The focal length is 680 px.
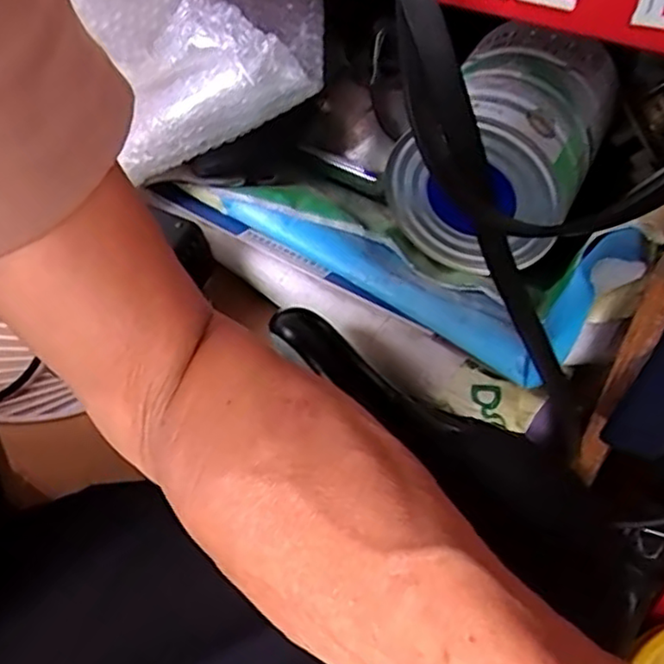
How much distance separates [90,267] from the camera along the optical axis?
0.211m

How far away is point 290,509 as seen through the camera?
0.190 metres

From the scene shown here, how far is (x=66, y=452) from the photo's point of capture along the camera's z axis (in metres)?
0.468

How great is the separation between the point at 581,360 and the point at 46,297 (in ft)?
1.160

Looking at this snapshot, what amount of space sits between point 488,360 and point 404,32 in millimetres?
225

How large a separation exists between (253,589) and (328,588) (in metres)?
0.034

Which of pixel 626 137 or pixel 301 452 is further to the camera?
pixel 626 137

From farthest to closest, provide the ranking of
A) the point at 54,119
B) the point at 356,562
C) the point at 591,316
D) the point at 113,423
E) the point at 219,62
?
the point at 219,62 → the point at 591,316 → the point at 113,423 → the point at 54,119 → the point at 356,562

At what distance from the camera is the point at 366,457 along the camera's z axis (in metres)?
0.198

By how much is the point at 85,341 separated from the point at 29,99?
0.074m

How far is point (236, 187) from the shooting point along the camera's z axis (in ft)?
1.790

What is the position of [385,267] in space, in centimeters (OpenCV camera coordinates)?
(3.9, -4.7, 49.9)

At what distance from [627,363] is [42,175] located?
336mm

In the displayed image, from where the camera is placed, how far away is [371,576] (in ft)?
0.548

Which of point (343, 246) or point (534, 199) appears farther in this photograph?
point (343, 246)

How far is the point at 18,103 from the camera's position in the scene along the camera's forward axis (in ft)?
0.615

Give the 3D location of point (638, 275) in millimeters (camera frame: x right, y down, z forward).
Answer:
(179, -33, 398)

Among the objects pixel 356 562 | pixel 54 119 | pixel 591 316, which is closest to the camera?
pixel 356 562

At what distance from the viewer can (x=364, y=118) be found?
22.66 inches

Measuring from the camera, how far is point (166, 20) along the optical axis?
0.507 meters

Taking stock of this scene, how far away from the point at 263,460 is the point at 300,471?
0.013 metres

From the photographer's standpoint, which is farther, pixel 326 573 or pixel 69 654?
pixel 69 654

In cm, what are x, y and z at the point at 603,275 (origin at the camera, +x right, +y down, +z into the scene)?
(16.1, -3.4, 40.6)
